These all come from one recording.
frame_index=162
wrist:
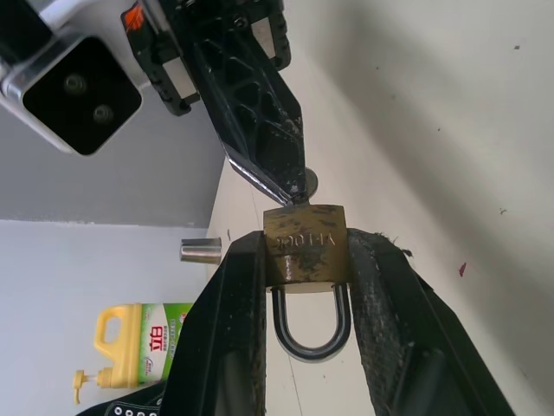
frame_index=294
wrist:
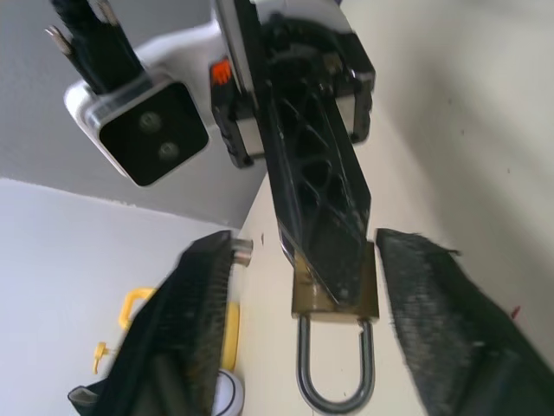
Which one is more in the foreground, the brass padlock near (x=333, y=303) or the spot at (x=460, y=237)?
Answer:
The brass padlock near (x=333, y=303).
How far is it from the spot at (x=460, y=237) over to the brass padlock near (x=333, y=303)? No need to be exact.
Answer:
Around 128 mm.
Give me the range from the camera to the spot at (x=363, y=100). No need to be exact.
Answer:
Around 131 mm.
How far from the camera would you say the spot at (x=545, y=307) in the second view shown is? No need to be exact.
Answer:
Around 137 mm.
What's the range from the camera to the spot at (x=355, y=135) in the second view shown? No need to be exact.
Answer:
Around 148 mm.
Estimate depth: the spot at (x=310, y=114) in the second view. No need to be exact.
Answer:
Around 110 mm.
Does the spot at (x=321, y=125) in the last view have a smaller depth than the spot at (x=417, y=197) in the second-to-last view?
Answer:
Yes.
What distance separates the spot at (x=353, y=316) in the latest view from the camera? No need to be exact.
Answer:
Around 91 mm.
